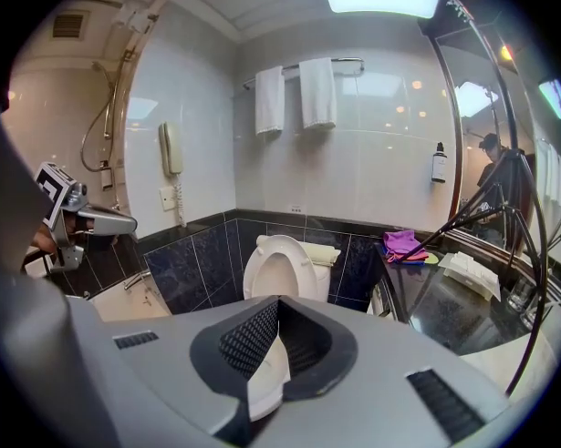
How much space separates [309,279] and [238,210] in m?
0.598

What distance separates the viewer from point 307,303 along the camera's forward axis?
0.092 metres

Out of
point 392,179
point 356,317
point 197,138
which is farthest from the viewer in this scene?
point 197,138

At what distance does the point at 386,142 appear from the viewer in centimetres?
44.7

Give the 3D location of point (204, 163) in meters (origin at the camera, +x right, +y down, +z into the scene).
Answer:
(-0.377, -0.305, 0.607)

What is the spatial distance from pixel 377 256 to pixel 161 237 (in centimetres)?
91.6

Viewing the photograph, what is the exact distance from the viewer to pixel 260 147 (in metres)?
0.684

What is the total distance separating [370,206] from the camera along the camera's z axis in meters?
0.551

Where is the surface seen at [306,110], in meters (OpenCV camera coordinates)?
(0.110, -0.470, 0.473)

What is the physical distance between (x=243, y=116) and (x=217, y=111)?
14.7 cm

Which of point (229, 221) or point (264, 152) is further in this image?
point (229, 221)

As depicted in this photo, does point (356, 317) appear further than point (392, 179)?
No

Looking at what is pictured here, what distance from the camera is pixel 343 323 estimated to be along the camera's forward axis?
0.200 ft

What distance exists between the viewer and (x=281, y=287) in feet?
1.950

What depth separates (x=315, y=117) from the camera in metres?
0.455

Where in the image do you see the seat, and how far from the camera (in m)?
[281,267], 0.580 m

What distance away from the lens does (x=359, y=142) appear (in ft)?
1.623

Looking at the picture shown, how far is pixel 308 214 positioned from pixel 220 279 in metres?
0.672
